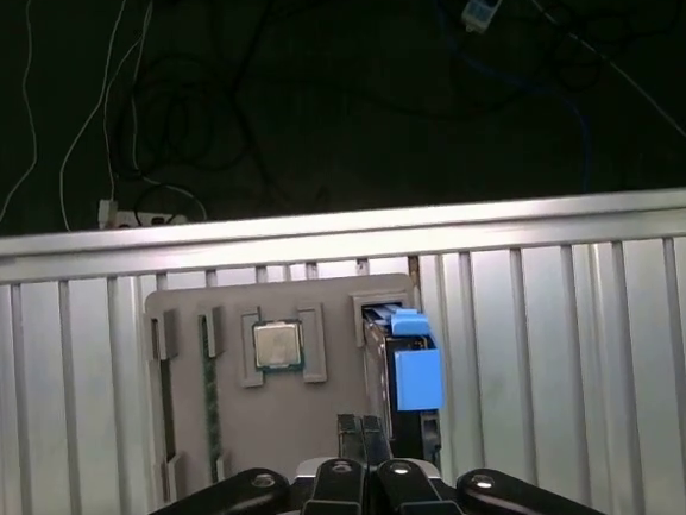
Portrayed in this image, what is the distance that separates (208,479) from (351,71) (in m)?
1.09

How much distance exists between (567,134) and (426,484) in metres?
1.30

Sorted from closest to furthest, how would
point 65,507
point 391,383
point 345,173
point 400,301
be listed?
point 391,383
point 400,301
point 65,507
point 345,173

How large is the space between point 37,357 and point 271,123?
3.132 feet

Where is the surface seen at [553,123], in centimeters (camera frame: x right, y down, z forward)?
(54.4, -34.8, 121.8)

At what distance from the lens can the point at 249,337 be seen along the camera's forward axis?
1.150 feet

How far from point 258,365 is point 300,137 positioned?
95.3cm

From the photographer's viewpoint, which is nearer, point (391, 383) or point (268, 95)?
point (391, 383)

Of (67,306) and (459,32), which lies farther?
(459,32)

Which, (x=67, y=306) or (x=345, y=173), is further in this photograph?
(x=345, y=173)

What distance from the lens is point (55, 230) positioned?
122.2cm

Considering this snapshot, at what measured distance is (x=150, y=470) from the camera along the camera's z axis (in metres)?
0.37

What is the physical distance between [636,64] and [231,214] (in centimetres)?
112.3

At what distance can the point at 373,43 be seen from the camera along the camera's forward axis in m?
1.22

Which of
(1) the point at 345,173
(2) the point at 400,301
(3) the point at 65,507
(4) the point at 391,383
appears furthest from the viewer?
(1) the point at 345,173

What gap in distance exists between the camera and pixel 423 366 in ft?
0.68

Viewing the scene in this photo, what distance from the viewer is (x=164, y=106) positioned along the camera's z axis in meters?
1.23

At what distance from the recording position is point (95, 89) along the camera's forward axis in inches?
48.57

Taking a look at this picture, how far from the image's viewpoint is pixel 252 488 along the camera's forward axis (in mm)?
102

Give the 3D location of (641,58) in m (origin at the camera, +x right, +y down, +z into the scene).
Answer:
(0.776, -0.516, 1.222)

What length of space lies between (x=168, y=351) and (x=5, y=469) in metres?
0.17

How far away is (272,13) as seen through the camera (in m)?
1.22

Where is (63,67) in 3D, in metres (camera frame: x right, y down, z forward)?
(-0.755, -0.514, 1.239)
